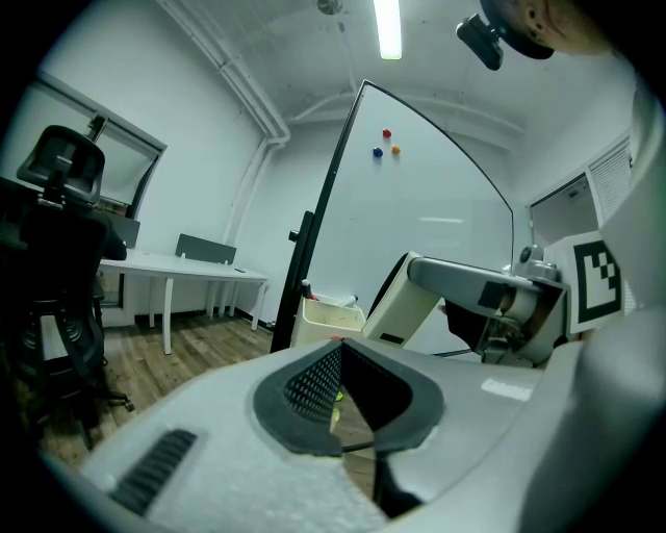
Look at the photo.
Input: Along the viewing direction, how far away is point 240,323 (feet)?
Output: Approx. 6.4 ft.
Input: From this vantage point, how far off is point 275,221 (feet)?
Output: Approx. 6.7 ft.
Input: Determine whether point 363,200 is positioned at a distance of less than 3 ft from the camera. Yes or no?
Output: Yes.
